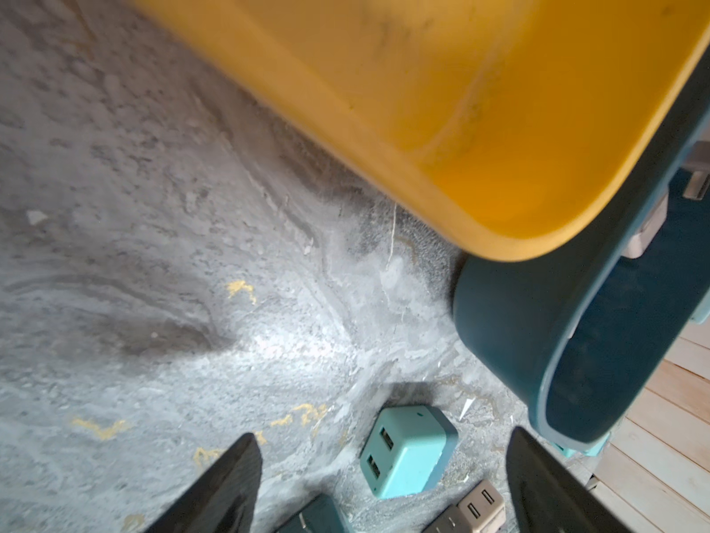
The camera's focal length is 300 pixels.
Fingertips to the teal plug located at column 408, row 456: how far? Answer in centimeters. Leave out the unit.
7.6
